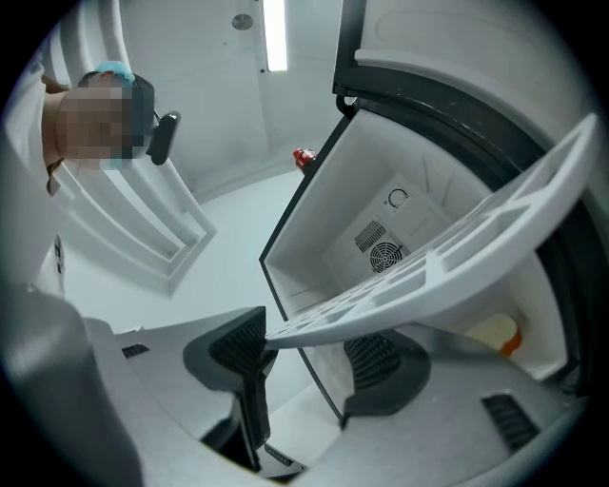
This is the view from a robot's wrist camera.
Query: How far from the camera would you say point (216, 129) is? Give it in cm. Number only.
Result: 147
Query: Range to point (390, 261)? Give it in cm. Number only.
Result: 30
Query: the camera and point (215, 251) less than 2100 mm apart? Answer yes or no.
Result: Yes
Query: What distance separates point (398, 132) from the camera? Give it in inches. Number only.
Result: 5
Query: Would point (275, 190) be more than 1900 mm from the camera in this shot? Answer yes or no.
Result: No
